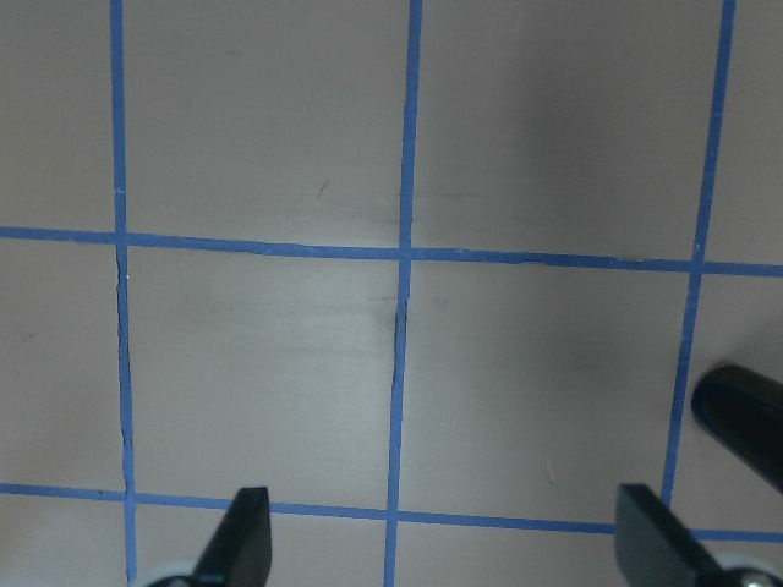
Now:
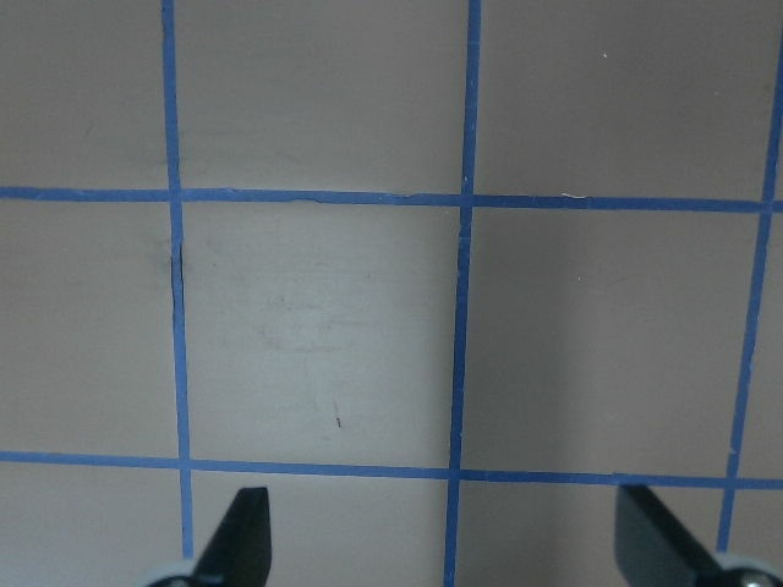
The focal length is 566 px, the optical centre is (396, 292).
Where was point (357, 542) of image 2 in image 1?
out of view
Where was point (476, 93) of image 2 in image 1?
[715, 163]
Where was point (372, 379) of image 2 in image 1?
[587, 438]
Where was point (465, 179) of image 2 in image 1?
[697, 246]
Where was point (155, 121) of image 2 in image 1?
[392, 182]
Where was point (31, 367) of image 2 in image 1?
[245, 416]
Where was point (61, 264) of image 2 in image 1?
[285, 318]
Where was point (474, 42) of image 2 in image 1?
[717, 113]
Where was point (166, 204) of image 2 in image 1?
[396, 263]
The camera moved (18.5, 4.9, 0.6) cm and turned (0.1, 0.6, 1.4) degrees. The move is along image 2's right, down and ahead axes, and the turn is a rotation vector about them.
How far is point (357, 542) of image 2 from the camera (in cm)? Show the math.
Match in image 1: out of view, so can't triangulate
Depth ≈ 51.2 cm
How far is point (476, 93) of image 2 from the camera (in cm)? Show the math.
Match in image 1: (715, 163)
Lens distortion: small
With the camera's turn undone = (715, 163) rotated by (-0.1, -0.6, -1.4) degrees = (704, 157)
Shift in x = 704 - 476 = 228 px
Pixels from centre = 704 - 396 = 308 px
Depth = (focal length · move right - pixels from centre · move ahead) / shift = (566 · 18.5 - 308 · 0.6) / 228 = (10471 - 184.8) / 228 = 10286.2 / 228 = 45.1 cm
